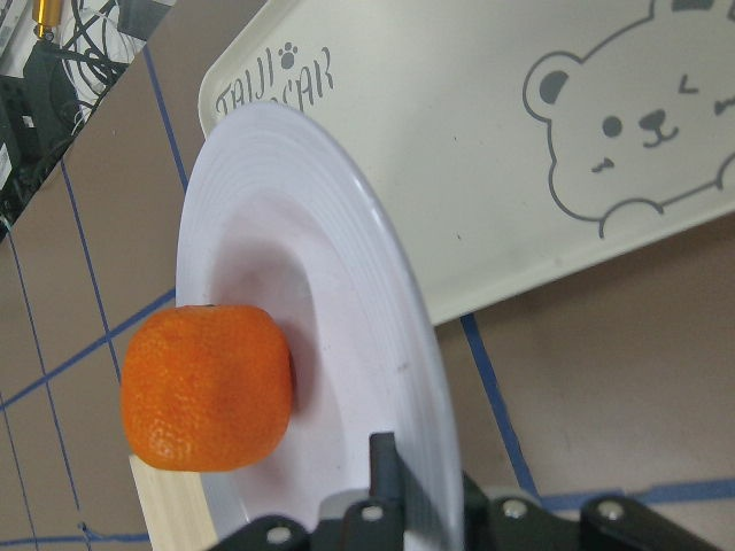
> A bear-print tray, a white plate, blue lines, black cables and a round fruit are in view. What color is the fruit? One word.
Orange
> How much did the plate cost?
Can't tell from the photo.
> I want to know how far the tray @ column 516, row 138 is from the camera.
29.9 centimeters
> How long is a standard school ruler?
About 30 cm.
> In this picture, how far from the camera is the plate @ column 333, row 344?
20.3 centimeters
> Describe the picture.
A gripper holds a tilted white plate beside an orange fruit, with a cream bear-print tray on a brown surface marked with blue lines.
